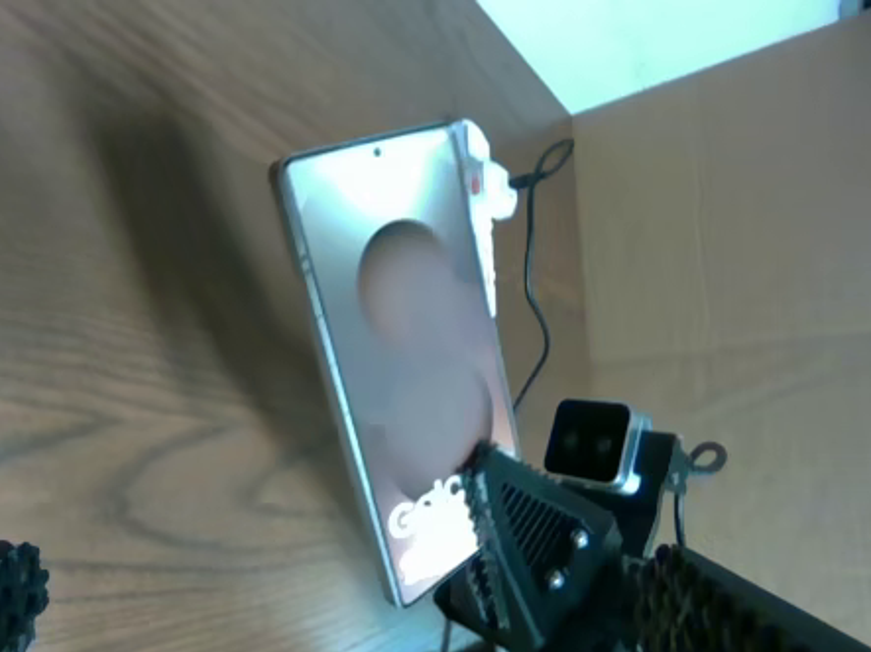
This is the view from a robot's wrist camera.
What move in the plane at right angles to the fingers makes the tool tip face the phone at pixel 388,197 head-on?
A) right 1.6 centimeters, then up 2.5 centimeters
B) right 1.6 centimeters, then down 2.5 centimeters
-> A
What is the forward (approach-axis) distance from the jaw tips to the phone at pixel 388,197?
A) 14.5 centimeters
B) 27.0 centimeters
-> A
